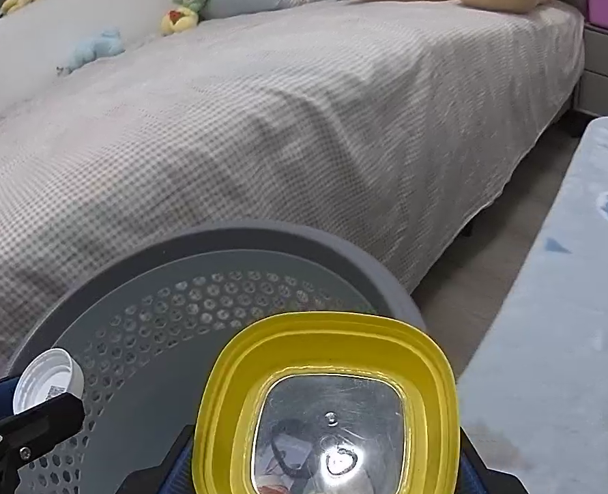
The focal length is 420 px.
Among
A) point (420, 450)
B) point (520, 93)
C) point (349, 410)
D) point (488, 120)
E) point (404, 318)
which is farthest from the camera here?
point (520, 93)

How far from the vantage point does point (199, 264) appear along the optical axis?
298 mm

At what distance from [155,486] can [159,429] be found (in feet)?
0.953

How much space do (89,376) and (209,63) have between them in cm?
45.4

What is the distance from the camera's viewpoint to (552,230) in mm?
251

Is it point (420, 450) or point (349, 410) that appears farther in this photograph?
point (349, 410)

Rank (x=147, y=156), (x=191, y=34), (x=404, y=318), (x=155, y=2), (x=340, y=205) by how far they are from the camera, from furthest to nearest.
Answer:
(x=155, y=2), (x=191, y=34), (x=340, y=205), (x=147, y=156), (x=404, y=318)

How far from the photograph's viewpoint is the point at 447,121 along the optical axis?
609mm

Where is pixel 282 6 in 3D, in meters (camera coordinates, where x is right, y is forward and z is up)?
(-0.079, 1.268, 0.832)

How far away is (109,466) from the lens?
0.897 feet

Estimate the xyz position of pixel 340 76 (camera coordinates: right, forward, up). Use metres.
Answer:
(0.039, 0.451, 0.197)

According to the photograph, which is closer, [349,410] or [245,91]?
[349,410]

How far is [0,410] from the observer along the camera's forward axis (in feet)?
0.490

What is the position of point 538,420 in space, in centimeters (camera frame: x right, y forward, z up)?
(10.4, 15.2, -7.3)

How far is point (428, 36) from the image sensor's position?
556 millimetres

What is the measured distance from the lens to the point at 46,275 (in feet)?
0.943

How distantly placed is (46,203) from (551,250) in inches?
14.86

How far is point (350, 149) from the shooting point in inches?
18.76

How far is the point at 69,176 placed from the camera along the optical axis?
323 millimetres

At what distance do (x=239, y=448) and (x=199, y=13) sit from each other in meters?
1.804

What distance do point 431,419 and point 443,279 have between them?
76.7cm

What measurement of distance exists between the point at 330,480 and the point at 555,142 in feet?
4.944

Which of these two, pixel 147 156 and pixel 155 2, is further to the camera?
pixel 155 2
